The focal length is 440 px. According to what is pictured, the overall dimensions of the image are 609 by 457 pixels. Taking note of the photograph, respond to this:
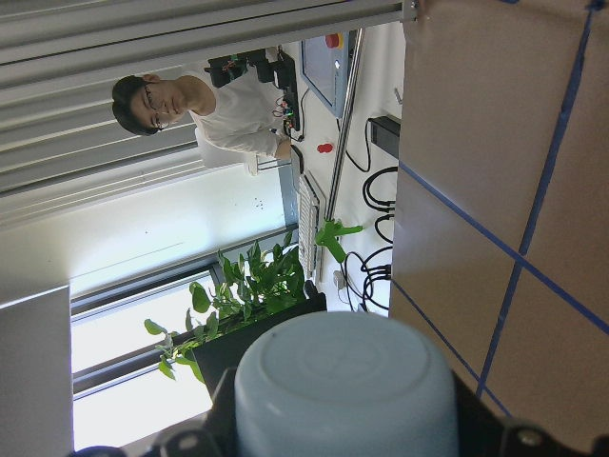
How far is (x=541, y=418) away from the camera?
531 millimetres

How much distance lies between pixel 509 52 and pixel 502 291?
27.0 cm

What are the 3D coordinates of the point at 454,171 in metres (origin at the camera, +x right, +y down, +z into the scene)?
(0.181, -0.069, 0.541)

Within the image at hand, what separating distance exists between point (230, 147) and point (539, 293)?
53.32 inches

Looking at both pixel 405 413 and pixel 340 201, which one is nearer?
pixel 405 413

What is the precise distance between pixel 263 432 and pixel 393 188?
0.739 metres

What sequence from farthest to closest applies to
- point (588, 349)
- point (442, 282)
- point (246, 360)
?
point (442, 282) > point (588, 349) > point (246, 360)

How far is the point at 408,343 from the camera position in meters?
0.120

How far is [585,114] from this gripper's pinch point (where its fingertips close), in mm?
331

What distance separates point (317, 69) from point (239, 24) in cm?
54.0

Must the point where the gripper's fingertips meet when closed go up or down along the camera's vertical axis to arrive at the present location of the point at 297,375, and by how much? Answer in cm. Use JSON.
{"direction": "up", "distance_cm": 2.1}

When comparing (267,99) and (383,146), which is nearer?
(383,146)

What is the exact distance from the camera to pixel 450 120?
517 millimetres

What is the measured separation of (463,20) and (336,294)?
102.3cm

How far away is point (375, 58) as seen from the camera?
2.503 feet

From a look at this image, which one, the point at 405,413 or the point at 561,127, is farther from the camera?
the point at 561,127

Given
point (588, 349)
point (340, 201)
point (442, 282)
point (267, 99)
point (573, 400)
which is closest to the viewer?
point (588, 349)

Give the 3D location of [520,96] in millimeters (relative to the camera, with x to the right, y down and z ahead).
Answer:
(201, -124, 416)

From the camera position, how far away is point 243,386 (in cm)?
11.2

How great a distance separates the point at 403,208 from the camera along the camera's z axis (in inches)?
26.88

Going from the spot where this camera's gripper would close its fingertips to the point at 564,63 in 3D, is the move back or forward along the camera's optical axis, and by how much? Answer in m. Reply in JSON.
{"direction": "forward", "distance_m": 0.203}

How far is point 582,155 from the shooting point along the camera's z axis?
1.228 feet

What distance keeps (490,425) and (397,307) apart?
72.1 centimetres

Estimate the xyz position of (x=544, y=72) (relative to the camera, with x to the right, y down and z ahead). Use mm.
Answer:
(207, -136, 384)

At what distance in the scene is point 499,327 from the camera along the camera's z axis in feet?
1.822

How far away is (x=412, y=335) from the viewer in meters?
0.124

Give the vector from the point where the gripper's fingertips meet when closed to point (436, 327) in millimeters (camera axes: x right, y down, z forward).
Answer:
(195, 101, 545)
